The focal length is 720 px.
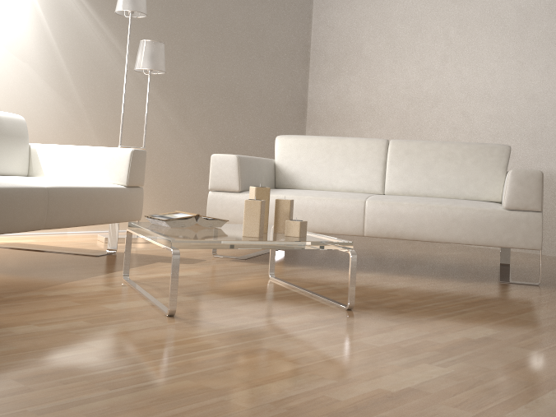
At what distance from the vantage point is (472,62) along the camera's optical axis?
222 inches

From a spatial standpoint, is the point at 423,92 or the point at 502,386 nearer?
the point at 502,386

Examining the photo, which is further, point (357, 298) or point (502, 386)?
point (357, 298)

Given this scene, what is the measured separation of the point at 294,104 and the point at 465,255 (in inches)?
95.0

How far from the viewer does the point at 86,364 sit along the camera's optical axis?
1.87 m

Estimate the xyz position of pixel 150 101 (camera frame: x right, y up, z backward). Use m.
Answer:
(-0.96, 0.81, -5.47)

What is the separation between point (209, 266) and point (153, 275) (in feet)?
1.49

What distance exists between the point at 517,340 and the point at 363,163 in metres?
2.15

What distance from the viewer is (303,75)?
22.1 feet

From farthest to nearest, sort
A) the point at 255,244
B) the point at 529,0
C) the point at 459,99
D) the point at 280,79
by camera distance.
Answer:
the point at 280,79
the point at 459,99
the point at 529,0
the point at 255,244

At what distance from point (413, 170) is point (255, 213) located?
5.97 ft

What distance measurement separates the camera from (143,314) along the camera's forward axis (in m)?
2.50

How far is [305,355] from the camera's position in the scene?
205cm

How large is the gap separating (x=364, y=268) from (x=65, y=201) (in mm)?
1613

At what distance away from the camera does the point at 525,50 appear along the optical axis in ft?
17.5

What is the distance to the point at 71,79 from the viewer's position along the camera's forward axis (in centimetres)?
496

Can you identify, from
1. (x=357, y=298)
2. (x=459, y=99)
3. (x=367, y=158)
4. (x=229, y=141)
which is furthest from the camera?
(x=229, y=141)

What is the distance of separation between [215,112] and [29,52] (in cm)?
168

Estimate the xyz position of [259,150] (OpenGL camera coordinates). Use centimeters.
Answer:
(-16, 51, -638)

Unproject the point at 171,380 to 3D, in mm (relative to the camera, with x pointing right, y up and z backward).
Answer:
(-246, -394, -1770)

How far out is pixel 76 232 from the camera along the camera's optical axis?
511 centimetres

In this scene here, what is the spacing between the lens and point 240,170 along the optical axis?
3.98 m

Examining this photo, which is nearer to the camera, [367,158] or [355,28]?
[367,158]
